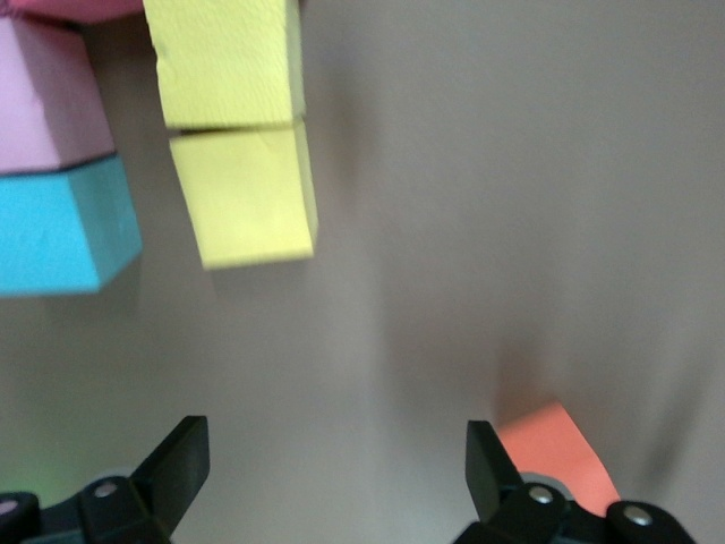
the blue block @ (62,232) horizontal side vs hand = left
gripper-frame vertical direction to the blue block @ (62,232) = up
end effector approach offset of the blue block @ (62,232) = 5.9 cm
